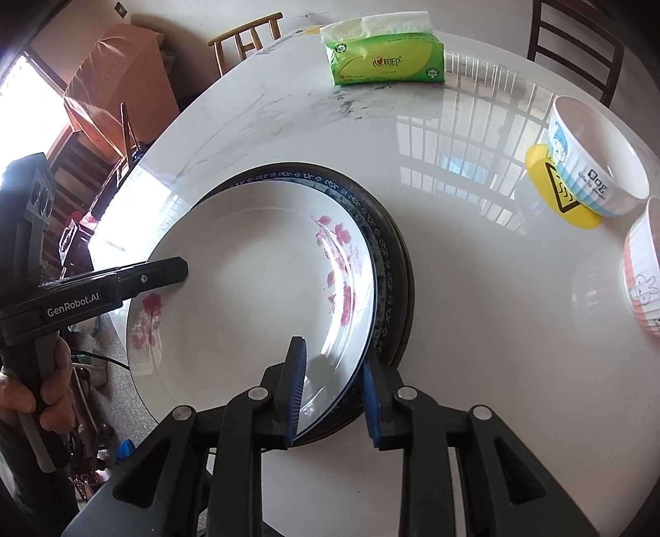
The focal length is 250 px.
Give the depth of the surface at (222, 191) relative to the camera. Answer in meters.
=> About 0.170 meters.
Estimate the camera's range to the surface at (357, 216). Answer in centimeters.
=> About 14.8 centimeters.
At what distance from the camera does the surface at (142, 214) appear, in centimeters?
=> About 27.5 centimeters.
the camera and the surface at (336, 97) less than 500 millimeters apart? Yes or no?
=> Yes.
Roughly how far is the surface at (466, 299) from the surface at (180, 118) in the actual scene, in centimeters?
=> About 54.1 centimeters.
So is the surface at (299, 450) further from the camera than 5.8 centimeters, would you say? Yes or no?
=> Yes.
